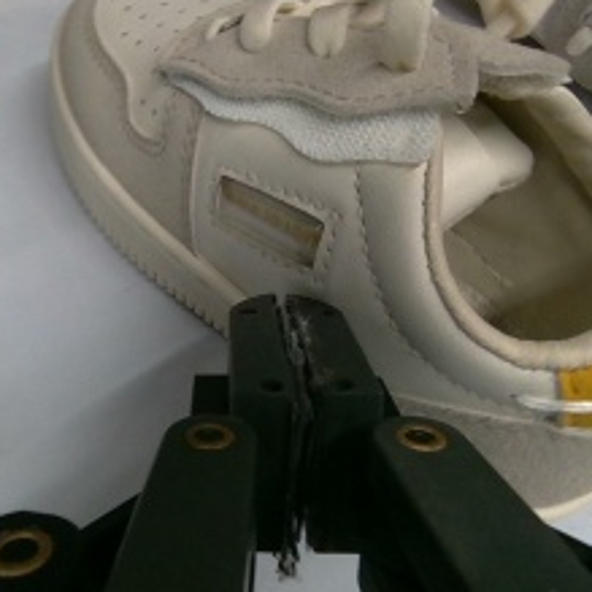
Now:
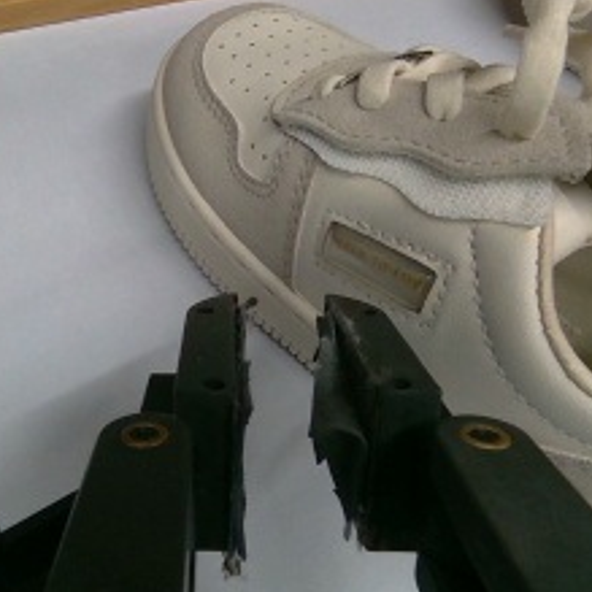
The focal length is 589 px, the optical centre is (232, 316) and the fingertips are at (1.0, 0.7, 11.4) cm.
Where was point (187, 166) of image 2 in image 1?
[85, 131]
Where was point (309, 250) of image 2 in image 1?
[204, 209]
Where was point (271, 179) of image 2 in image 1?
[161, 136]
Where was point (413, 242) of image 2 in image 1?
[300, 192]
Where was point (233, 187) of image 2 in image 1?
[128, 148]
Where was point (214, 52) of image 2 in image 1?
[107, 5]
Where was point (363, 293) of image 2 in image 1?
[259, 251]
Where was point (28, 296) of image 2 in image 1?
out of view
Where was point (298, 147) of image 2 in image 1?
[184, 98]
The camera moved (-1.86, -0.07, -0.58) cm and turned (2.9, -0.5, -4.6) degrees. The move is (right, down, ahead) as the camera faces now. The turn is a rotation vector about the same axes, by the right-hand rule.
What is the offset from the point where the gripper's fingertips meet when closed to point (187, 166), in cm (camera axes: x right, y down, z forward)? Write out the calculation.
In image 1: (85, 131)
Lens distortion: small
Without the rotation = (85, 131) rotated by (-2.9, 0.5, 4.6) degrees = (106, 153)
Disparity in x = 106 − 187 = -81 px
Pixels from centre = 106 − 232 = -126 px
Depth = (focal length × move right − pixels from centre × move ahead) ÷ disparity = (589 × (-1.86) − (-126) × (-0.58)) ÷ (-81) = (-1095.54 − 73.08) ÷ (-81) = -1168.62 ÷ (-81) = 14.4 cm
Right of the camera = (x − centre x) × depth ÷ focal length = (187 − 232) × 14.4 ÷ 589 = -1.1 cm
Down from the camera = (y − centre y) × depth ÷ focal length = (166 − 316) × 14.4 ÷ 589 = -3.7 cm
Offset = (right, down, depth) − fingertips = (-1.1, -3.7, 14.4) − (1.0, 0.7, 11.4) = (-2.1, -4.4, 3.0) cm
If I closed now, would that point be between the fingertips? no
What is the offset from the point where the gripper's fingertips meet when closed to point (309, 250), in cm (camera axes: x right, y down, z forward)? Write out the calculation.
In image 1: (204, 209)
Lens distortion: small
Without the rotation = (204, 209) rotated by (-2.9, 0.5, 4.6) degrees = (217, 238)
Disparity in x = 217 − 309 = -92 px
Pixels from centre = 217 − 232 = -15 px
Depth = (focal length × move right − pixels from centre × move ahead) ÷ disparity = (589 × (-1.86) − (-15) × (-0.58)) ÷ (-92) = (-1095.54 − 8.7) ÷ (-92) = -1104.24 ÷ (-92) = 12.0 cm
Right of the camera = (x − centre x) × depth ÷ focal length = (309 − 232) × 12.0 ÷ 589 = 1.6 cm
Down from the camera = (y − centre y) × depth ÷ focal length = (250 − 316) × 12.0 ÷ 589 = -1.3 cm
Offset = (right, down, depth) − fingertips = (1.6, -1.3, 12.0) − (1.0, 0.7, 11.4) = (0.6, -2.0, 0.6) cm
If I closed now, would that point be between the fingertips? maybe
